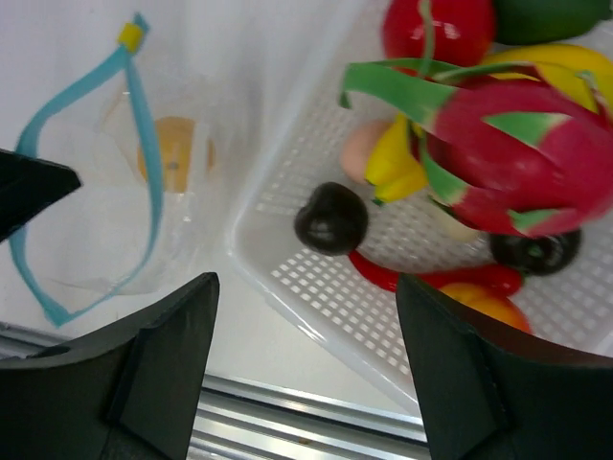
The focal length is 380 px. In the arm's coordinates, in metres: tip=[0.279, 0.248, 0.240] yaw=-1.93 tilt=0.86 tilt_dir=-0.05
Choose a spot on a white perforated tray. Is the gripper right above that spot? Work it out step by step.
White perforated tray: pixel (287, 278)
Where the gripper would land: (388, 239)
Gap right in the picture ≈ -0.072 m
Gap up in the picture ≈ -0.027 m
Picture right, in the arm's axes = (cos(yaw), sin(yaw)) = (cos(-1.93), sin(-1.93)) = (-0.352, -0.936)
Picture up, in the arm's axes = (-sin(yaw), cos(yaw)) = (0.936, -0.352)
Move = gap right × picture right + gap up × picture up = -0.072 × (-0.352, -0.936) + (-0.027) × (0.936, -0.352) = (0.000, 0.077) m
Goal = tip + move = (0.279, 0.248) + (0.000, 0.077) = (0.279, 0.325) m
Distance to move = √(0.000² + 0.077²) = 0.077 m
Lined up (within 0.02 m)? 0.077 ≥ 0.02, so no
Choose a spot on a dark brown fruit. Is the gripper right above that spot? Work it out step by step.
Dark brown fruit: pixel (330, 218)
Where the gripper would land: (388, 239)
Gap right in the picture ≈ -0.039 m
Gap up in the picture ≈ 0.022 m
Picture right, in the arm's axes = (cos(yaw), sin(yaw)) = (cos(-1.93), sin(-1.93)) = (-0.352, -0.936)
Picture up, in the arm's axes = (-sin(yaw), cos(yaw)) = (0.936, -0.352)
Move = gap right × picture right + gap up × picture up = -0.039 × (-0.352, -0.936) + 0.022 × (0.936, -0.352) = (0.034, 0.029) m
Goal = tip + move = (0.279, 0.248) + (0.034, 0.029) = (0.313, 0.277) m
Distance to move = √(0.034² + 0.029²) = 0.045 m
Lined up (within 0.02 m)? 0.045 ≥ 0.02, so no
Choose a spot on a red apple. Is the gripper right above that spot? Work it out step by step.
Red apple: pixel (439, 29)
Where the gripper would land: (388, 239)
Gap right in the picture ≈ 0.046 m
Gap up in the picture ≈ 0.144 m
Picture right, in the arm's axes = (cos(yaw), sin(yaw)) = (cos(-1.93), sin(-1.93)) = (-0.352, -0.936)
Picture up, in the arm's axes = (-sin(yaw), cos(yaw)) = (0.936, -0.352)
Move = gap right × picture right + gap up × picture up = 0.046 × (-0.352, -0.936) + 0.144 × (0.936, -0.352) = (0.119, -0.094) m
Goal = tip + move = (0.279, 0.248) + (0.119, -0.094) = (0.398, 0.154) m
Distance to move = √(0.119² + (-0.094)²) = 0.152 m
Lined up (within 0.02 m)? 0.152 ≥ 0.02, so no
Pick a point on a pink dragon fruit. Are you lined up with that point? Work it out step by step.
Pink dragon fruit: pixel (522, 153)
Where the gripper would land: (388, 239)
Gap right in the picture ≈ 0.088 m
Gap up in the picture ≈ 0.056 m
Picture right, in the arm's axes = (cos(yaw), sin(yaw)) = (cos(-1.93), sin(-1.93)) = (-0.352, -0.936)
Picture up, in the arm's axes = (-sin(yaw), cos(yaw)) = (0.936, -0.352)
Move = gap right × picture right + gap up × picture up = 0.088 × (-0.352, -0.936) + 0.056 × (0.936, -0.352) = (0.021, -0.102) m
Goal = tip + move = (0.279, 0.248) + (0.021, -0.102) = (0.300, 0.146) m
Distance to move = √(0.021² + (-0.102)²) = 0.104 m
Lined up (within 0.02 m)? 0.104 ≥ 0.02, so no
